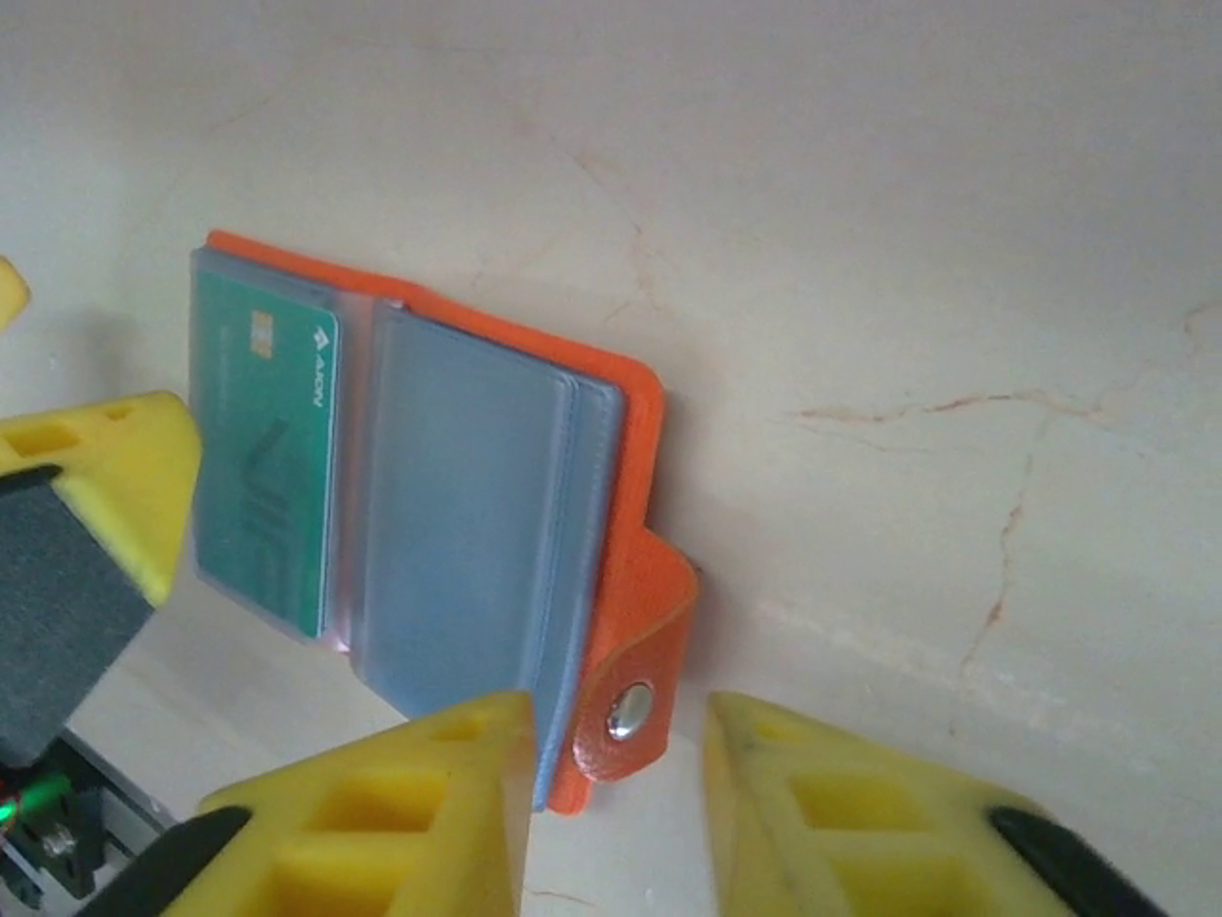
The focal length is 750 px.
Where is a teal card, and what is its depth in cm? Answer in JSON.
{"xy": [264, 325], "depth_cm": 17.9}
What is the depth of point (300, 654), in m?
0.220
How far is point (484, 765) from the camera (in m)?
0.072
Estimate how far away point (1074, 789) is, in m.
0.119
